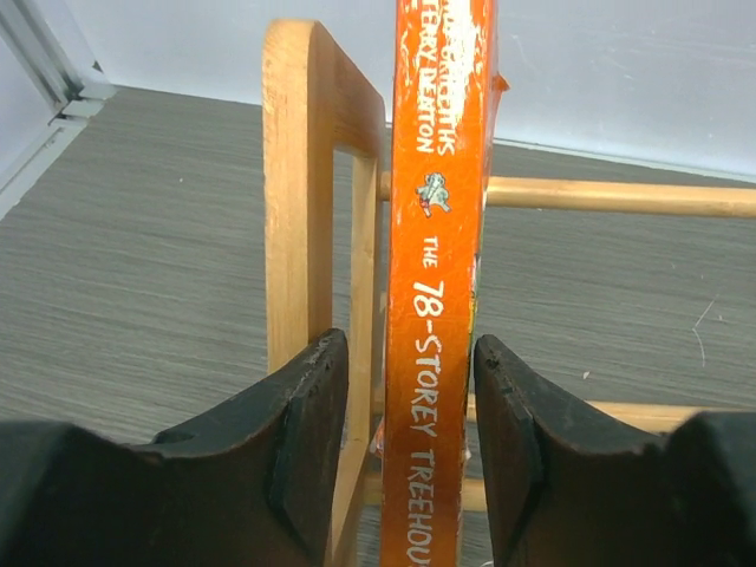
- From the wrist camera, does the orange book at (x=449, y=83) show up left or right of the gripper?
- right
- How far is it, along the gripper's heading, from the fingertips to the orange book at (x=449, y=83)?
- 3 cm
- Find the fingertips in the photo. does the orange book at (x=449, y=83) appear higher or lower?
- higher
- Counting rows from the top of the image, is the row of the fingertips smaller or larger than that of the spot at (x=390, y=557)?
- smaller
